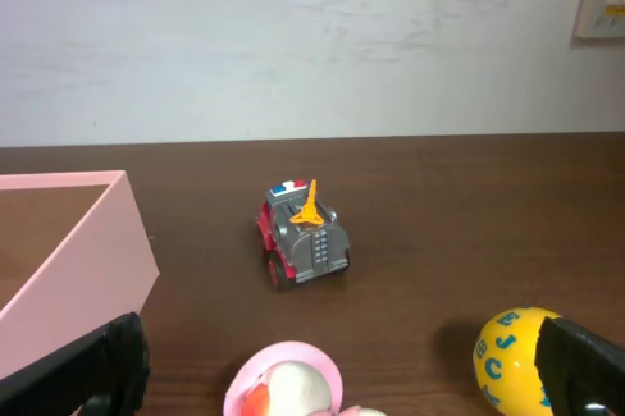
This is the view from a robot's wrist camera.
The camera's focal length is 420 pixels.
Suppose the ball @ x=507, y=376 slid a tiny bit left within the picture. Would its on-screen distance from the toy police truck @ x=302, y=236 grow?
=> no
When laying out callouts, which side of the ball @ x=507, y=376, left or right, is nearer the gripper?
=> left
